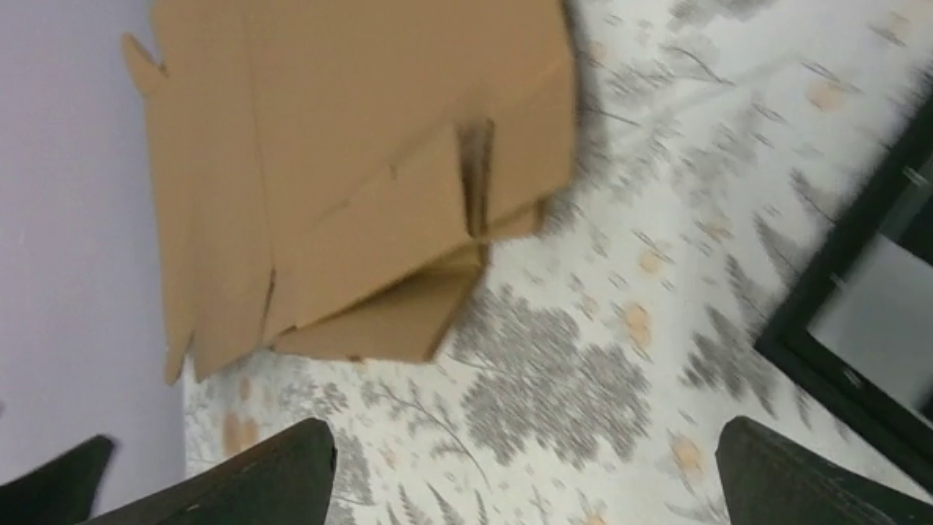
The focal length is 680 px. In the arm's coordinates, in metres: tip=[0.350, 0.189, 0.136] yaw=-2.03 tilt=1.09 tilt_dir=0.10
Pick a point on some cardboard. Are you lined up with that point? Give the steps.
Cardboard: pixel (358, 88)
Going straight down, the gripper lands at: (790, 391)
Offset right in the picture ≈ -0.265 m
Offset up in the picture ≈ 0.169 m
Picture right, in the arm's axes = (cos(yaw), sin(yaw)) = (cos(-2.03), sin(-2.03)) = (-0.443, -0.896)
Picture up, in the arm's axes = (-sin(yaw), cos(yaw)) = (0.896, -0.443)
Move = offset right × picture right + offset up × picture up = -0.265 × (-0.443, -0.896) + 0.169 × (0.896, -0.443) = (0.269, 0.163) m
New position = tip + move = (0.350, 0.189) + (0.269, 0.163) = (0.619, 0.352) m
Length of the move = √(0.269² + 0.163²) = 0.315 m
Lined up (within 0.02 m)? 0.315 ≥ 0.02, so no
